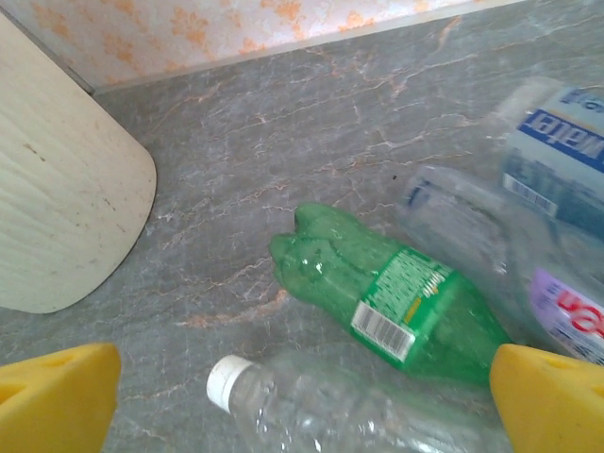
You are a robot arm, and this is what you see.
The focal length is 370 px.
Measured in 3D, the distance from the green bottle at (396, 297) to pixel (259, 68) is three hundred forty-four millimetres.
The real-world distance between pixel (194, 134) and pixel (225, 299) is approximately two hundred twelve millimetres.
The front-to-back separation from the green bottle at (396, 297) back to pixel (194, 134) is two hundred thirty-seven millimetres.
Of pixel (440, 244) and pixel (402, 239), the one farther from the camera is pixel (402, 239).
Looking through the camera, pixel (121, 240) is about three hundred fifty-five millimetres away.
